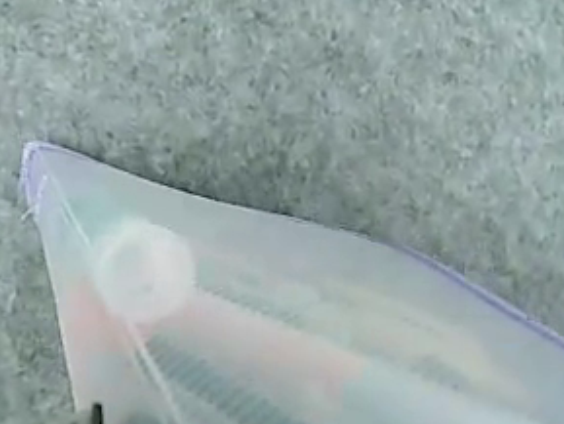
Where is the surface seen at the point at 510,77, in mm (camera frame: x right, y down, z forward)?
(88, -52, 364)

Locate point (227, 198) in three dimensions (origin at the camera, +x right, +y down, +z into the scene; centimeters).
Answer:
(-1.9, -0.5, 30.5)

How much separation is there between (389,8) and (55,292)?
166mm

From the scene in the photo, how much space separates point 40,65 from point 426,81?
146mm

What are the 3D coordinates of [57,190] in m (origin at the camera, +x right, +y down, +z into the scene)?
(-0.069, -0.007, 0.266)

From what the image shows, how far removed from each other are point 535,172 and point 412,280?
0.078 meters

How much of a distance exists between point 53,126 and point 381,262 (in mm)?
124

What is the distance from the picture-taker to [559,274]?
0.363 meters

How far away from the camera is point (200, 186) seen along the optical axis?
0.301m

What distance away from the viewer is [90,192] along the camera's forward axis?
26.6 centimetres

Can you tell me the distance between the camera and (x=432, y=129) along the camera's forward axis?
13.57 inches

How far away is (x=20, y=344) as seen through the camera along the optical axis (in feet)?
0.875

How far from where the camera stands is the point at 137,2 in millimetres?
300

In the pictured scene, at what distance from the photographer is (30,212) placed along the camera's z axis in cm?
27.4

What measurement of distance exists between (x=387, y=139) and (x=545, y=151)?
2.83 inches

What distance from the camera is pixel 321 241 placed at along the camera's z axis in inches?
12.12

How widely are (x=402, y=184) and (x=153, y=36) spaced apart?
107mm

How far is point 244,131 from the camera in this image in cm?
31.1
